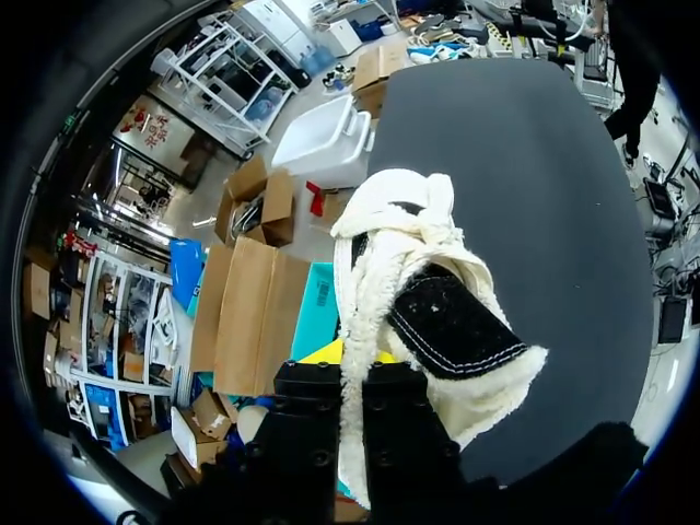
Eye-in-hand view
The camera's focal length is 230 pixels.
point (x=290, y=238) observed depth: 1728 mm
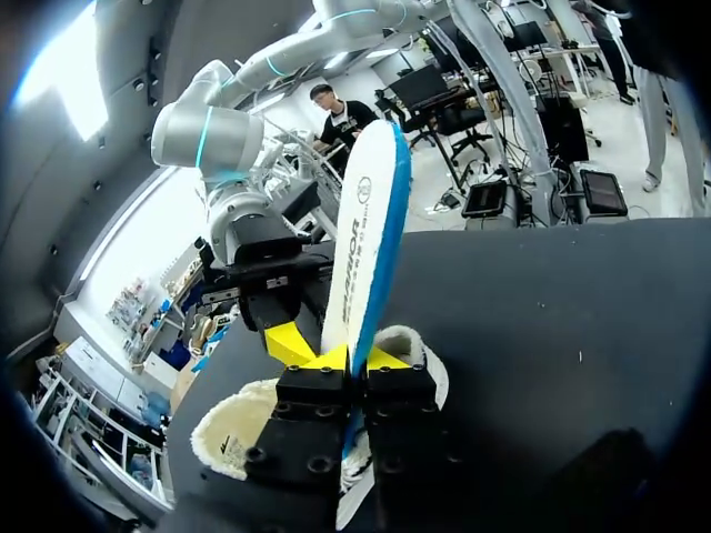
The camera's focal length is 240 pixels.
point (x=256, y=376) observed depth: 310 mm
